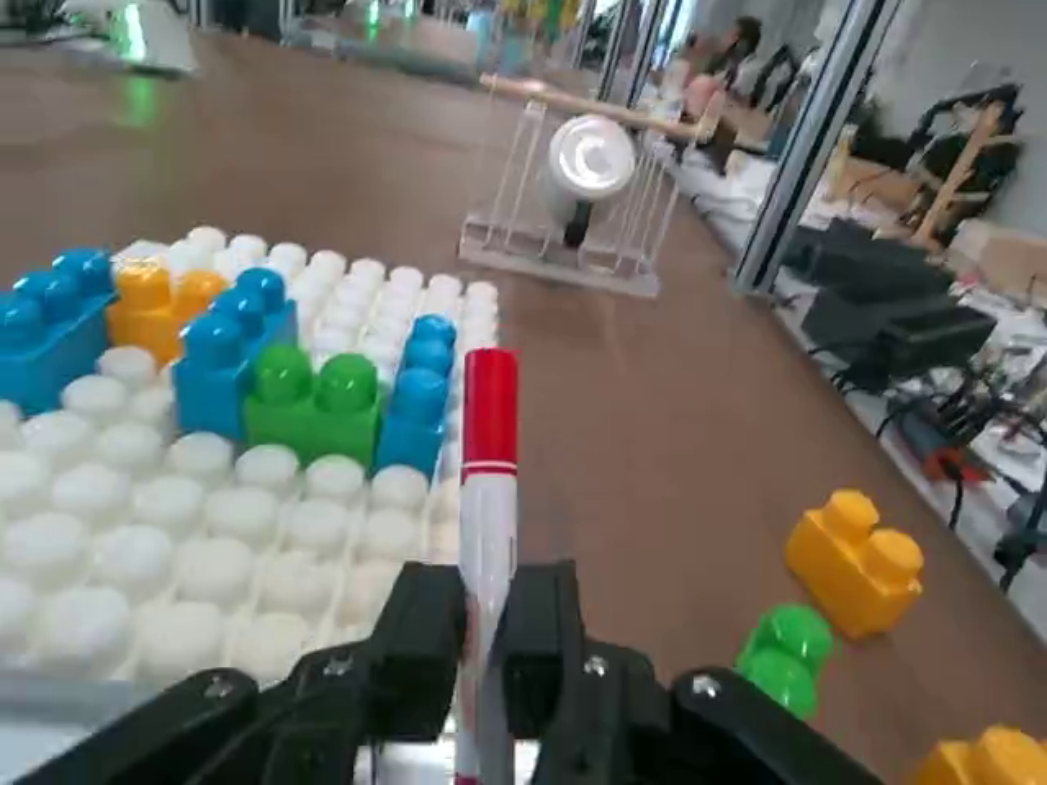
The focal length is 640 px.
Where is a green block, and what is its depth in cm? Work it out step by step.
Pixel: (311, 412)
Edges: (248, 398), (378, 415)
Size in pixels = √((378 - 248)² + (415 - 398)²) = 131 px
True size ≈ 6.1 cm
Distance from the camera = focal length × true size / size in pixels = 640 × 6.1 / 131 = 29.8 cm
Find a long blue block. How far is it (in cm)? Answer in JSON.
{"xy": [252, 318], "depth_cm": 31.9}
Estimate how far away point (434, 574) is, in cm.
13.6
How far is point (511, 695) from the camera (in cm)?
11.1
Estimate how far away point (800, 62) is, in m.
2.440
